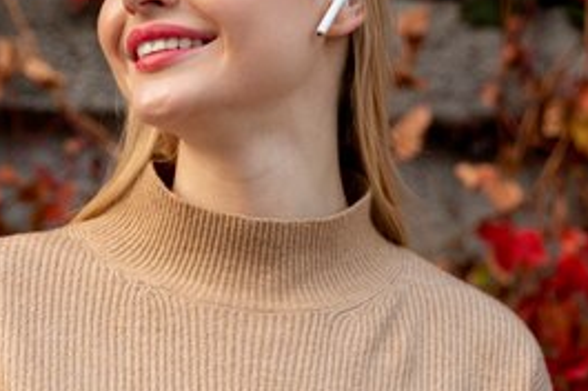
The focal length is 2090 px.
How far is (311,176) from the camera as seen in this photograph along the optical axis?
2.19m

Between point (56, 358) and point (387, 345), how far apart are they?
0.35 metres

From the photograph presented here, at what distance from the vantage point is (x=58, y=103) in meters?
3.06

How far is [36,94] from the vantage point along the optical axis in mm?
3069

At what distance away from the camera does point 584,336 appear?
296 cm

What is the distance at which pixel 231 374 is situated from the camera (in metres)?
2.06

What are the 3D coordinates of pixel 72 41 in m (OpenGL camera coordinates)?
(-0.33, 0.23, -3.10)

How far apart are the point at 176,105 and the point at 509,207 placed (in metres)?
1.10

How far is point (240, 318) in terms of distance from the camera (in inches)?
82.9

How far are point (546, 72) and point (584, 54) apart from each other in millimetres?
62

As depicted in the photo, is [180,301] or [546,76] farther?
[546,76]

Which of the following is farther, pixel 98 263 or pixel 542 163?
pixel 542 163

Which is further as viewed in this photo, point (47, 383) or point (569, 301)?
point (569, 301)

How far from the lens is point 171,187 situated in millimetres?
2242

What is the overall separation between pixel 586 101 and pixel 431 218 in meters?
0.29

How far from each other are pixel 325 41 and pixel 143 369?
40 centimetres

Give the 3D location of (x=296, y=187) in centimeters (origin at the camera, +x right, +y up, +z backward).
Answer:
(0, 1, -217)

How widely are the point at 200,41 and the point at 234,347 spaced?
1.00 ft

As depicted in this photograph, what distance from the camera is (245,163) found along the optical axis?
2128 millimetres

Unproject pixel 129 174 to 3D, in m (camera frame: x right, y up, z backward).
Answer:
(-0.18, 0.02, -2.24)

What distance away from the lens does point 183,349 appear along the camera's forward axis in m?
2.07
